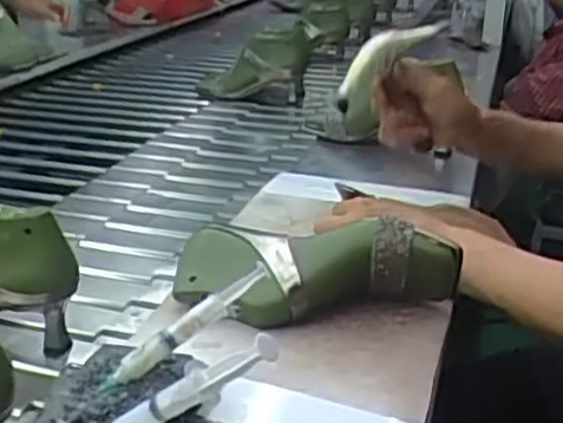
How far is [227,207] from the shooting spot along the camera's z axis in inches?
43.10

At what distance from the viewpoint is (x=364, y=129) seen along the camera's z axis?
1.192 meters

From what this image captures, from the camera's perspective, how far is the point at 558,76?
232.6 cm

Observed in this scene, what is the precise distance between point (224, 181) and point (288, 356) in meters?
0.578

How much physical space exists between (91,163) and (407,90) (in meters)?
0.586

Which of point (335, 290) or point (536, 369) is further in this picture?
point (536, 369)

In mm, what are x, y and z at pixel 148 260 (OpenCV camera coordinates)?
(-161, 59, 964)

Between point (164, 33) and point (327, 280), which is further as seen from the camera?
point (164, 33)

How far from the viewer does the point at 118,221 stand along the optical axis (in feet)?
3.436

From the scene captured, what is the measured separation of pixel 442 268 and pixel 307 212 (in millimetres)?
260

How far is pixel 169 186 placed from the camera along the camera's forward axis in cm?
116.8

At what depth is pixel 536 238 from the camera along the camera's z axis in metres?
2.553

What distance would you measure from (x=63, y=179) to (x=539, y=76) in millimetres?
1590

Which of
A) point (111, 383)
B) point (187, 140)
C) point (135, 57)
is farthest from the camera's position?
point (135, 57)

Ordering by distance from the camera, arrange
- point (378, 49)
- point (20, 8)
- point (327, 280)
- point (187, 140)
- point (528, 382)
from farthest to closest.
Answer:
point (20, 8), point (187, 140), point (528, 382), point (378, 49), point (327, 280)

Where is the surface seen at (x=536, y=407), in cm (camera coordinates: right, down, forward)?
(33.6, 25.8, 107.4)

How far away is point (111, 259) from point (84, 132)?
2.041 ft

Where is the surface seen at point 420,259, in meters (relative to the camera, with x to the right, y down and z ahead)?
(0.120, 0.041, 0.696)

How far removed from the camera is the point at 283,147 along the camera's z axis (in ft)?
4.440

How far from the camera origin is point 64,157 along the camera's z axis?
1345 mm

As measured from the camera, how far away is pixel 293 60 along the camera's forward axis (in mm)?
1651

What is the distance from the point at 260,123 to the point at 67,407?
1.070 m

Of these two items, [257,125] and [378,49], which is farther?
[257,125]
